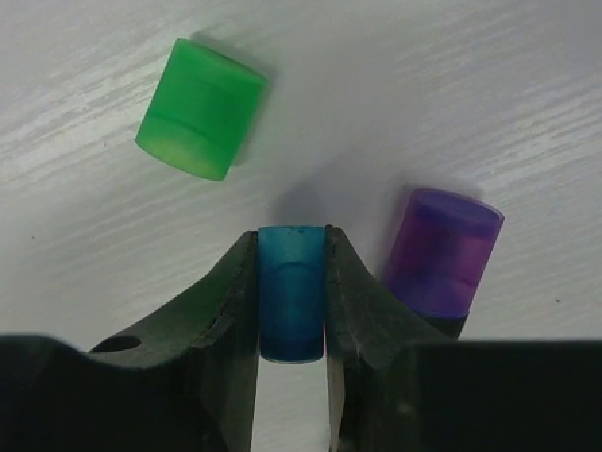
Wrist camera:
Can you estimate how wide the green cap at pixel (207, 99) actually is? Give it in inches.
1.0 in
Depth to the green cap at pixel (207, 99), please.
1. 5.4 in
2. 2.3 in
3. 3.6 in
1.
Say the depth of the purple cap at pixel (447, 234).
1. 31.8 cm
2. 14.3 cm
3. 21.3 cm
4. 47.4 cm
2.
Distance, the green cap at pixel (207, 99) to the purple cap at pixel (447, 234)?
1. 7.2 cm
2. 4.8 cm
1.
